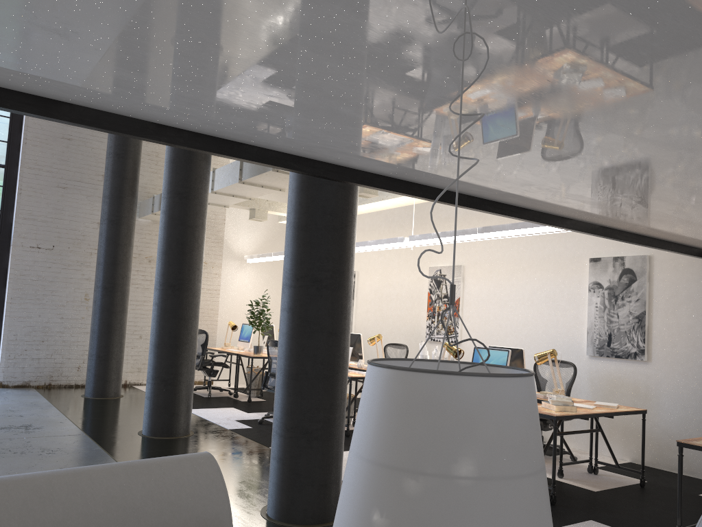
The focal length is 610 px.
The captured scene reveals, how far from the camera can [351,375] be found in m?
7.55

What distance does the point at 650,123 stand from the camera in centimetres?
249

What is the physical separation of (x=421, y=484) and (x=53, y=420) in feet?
24.2

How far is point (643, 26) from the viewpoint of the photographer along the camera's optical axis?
1.71m

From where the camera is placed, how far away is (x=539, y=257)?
812 centimetres

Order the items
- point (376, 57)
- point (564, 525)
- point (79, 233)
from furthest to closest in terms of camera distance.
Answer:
point (79, 233) → point (564, 525) → point (376, 57)

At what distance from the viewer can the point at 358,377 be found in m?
7.41

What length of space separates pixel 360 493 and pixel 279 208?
30.0 feet

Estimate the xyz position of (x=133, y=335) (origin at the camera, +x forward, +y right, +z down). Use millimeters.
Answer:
(10900, -3903, 1128)

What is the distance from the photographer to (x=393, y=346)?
31.5 feet

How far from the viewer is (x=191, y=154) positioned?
22.8 ft

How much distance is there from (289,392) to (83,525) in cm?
213

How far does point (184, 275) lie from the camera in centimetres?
685

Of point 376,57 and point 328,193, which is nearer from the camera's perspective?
point 376,57

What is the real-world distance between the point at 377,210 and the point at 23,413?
553 cm

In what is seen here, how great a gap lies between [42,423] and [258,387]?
3788 millimetres

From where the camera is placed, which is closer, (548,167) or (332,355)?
(548,167)

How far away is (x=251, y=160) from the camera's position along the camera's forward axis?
3146mm

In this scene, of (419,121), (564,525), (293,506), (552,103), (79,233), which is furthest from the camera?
(79,233)

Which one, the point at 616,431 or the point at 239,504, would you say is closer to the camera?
the point at 239,504

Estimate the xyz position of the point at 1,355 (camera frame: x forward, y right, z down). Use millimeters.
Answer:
(9717, -5594, 1313)

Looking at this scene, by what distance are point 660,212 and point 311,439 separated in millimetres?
2893

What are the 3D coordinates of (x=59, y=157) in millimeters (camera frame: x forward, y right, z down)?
(10293, -4928, -1953)
